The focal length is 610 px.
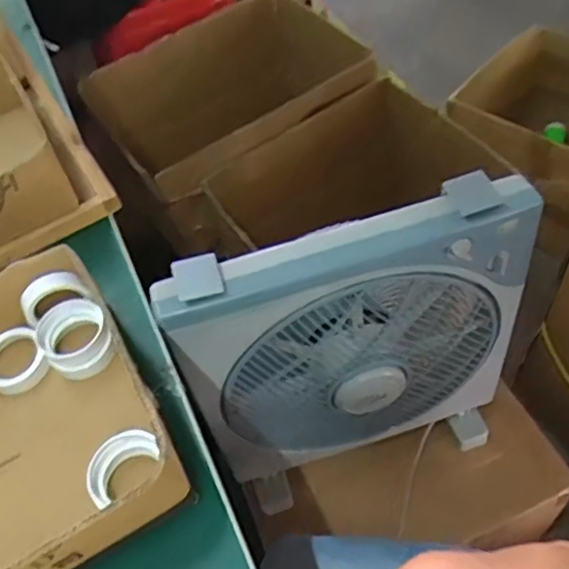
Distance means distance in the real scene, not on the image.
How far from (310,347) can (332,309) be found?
52 mm

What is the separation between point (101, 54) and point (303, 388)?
1.016 m

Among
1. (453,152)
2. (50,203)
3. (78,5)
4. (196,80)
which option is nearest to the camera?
(50,203)

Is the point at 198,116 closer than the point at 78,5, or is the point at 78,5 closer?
the point at 78,5

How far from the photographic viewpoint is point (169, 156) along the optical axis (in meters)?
1.545

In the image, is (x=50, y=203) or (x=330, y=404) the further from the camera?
(x=330, y=404)

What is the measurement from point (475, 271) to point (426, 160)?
53.0cm

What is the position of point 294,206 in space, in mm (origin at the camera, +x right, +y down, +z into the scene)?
(17, -130, 1005)

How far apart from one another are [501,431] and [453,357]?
0.210 metres

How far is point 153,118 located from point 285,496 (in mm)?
992

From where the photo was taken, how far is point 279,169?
0.943 meters

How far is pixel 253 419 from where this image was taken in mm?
683

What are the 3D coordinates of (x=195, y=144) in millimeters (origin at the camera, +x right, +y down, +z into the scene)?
(-223, -349, 1521)

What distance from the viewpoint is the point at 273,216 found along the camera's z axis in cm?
103.4

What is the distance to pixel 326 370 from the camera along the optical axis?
0.631 metres

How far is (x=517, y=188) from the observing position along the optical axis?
0.576 m

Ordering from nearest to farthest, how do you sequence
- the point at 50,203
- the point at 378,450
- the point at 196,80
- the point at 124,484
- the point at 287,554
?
the point at 124,484 → the point at 50,203 → the point at 287,554 → the point at 378,450 → the point at 196,80

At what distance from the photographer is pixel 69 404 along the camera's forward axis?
1.535 ft

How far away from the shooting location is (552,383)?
102.2 centimetres

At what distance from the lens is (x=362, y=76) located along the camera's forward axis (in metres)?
1.130

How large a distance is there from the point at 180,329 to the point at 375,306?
0.189 m

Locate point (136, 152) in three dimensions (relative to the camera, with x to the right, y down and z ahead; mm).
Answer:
(-375, -334, 1538)
